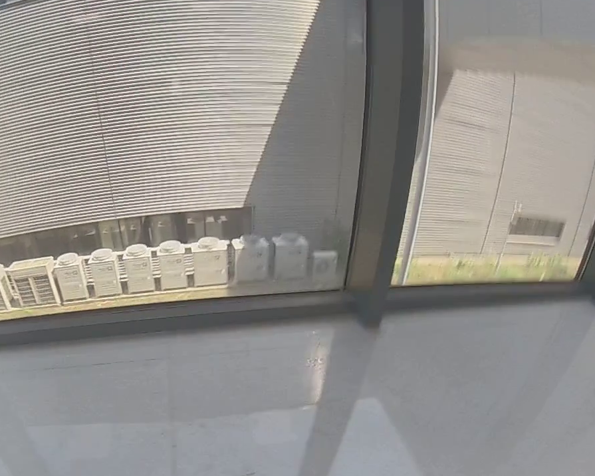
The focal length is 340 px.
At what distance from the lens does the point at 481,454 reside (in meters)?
0.670

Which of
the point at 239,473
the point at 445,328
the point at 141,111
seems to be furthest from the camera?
the point at 445,328

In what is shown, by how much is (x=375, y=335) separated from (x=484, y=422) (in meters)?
0.392

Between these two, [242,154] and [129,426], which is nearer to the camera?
[129,426]

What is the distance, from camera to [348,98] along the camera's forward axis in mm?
953

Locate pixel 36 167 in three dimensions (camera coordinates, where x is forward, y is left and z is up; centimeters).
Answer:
(74.4, 64.4, 22.8)

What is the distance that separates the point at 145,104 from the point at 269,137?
0.318 metres

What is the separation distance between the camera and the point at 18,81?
2.148 ft

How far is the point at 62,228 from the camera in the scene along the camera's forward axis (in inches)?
32.62

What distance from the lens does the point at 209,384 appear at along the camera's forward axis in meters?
0.789

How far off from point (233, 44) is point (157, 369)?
845 millimetres

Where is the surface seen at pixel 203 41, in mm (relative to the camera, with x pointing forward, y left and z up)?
(791, 186, 474)

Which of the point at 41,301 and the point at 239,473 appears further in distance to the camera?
the point at 41,301

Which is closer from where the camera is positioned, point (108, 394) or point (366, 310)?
point (108, 394)

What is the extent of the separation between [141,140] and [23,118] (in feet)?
1.010

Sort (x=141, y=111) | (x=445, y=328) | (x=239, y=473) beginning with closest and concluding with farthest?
(x=239, y=473), (x=141, y=111), (x=445, y=328)

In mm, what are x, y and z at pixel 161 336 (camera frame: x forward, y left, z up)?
(947, 397, -283)

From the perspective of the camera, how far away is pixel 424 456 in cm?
65.8

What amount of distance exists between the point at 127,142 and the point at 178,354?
0.584 m

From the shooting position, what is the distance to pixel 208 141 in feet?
2.892

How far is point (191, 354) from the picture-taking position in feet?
2.896

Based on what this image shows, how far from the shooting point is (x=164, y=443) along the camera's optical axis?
614 mm

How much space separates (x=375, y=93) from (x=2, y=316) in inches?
51.31
